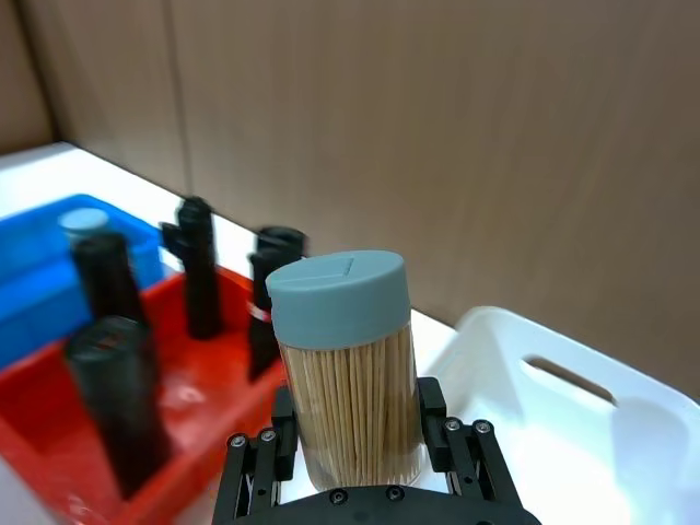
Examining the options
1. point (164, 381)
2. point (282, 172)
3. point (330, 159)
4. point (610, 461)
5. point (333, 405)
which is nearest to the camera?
point (333, 405)

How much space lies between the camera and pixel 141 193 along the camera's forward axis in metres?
0.743

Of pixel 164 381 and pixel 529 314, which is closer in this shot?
pixel 164 381

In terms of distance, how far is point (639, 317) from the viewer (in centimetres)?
41.5

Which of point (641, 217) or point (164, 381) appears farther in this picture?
point (164, 381)

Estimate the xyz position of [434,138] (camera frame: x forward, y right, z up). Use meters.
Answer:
(0.447, 0.090, 0.130)

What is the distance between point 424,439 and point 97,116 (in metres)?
0.857

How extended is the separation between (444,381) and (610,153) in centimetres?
24.5

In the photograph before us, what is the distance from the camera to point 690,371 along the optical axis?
1.353 feet

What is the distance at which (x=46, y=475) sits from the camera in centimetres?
28.5

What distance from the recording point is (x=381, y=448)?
136 mm

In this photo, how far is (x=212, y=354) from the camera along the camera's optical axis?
0.466 m

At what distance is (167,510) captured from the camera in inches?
12.22

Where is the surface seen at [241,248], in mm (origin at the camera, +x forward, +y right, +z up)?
(643, -159, 21)

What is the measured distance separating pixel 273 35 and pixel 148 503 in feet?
1.568

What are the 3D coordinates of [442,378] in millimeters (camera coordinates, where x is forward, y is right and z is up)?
(381, 84, -103)

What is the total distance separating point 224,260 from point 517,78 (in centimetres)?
43.3

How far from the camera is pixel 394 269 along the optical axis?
13.2 cm

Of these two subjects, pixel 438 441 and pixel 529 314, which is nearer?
pixel 438 441

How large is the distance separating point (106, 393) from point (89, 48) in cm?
67.0

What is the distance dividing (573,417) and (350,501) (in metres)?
0.368

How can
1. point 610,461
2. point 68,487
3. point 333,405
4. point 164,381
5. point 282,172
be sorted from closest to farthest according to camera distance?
point 333,405 < point 68,487 < point 610,461 < point 164,381 < point 282,172

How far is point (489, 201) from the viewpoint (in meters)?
0.446
